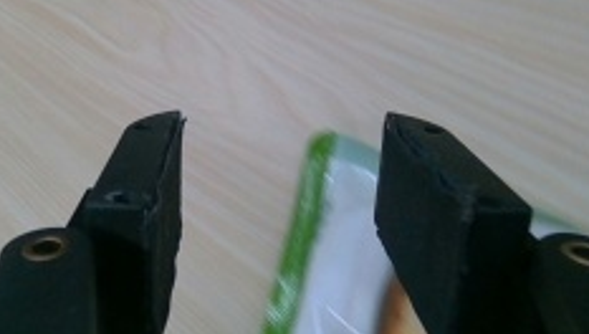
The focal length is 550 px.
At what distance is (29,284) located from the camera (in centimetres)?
6.0

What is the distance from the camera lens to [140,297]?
0.073 meters

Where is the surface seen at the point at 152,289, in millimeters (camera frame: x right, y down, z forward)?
(-19, 16, 74)

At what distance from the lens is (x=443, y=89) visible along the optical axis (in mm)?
231

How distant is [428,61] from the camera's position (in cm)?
23.7

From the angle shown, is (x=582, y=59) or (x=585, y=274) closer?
(x=585, y=274)

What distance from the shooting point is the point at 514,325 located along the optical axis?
78mm

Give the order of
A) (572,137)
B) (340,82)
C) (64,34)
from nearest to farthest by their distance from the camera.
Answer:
(572,137), (340,82), (64,34)

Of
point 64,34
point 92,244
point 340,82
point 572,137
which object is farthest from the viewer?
point 64,34

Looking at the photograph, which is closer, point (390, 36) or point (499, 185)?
point (499, 185)

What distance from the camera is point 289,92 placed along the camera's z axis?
239 millimetres

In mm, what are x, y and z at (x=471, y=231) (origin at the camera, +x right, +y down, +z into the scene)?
(22, 8, 75)

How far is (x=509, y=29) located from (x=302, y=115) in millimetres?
94

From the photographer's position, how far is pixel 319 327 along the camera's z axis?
166 mm

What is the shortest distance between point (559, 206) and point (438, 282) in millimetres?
145

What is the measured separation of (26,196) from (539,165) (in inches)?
8.27

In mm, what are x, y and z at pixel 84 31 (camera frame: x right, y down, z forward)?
(-109, -70, 269)

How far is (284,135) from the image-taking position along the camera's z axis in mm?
231

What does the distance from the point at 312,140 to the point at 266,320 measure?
73 millimetres

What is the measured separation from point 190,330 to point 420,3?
0.170m

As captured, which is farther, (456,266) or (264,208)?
(264,208)

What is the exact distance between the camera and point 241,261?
21.2cm

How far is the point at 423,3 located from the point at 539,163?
0.085m
